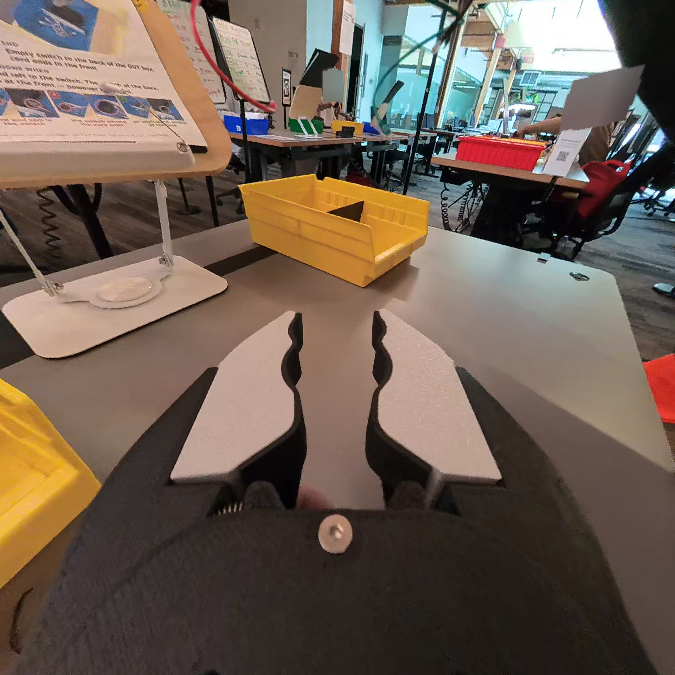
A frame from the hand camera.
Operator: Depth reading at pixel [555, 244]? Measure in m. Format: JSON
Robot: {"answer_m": 2.25}
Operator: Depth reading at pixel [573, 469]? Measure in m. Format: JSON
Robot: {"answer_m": 0.24}
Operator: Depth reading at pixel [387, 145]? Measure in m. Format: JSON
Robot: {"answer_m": 3.43}
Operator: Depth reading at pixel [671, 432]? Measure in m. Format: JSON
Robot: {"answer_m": 1.21}
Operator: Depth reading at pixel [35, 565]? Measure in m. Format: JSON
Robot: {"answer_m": 0.17}
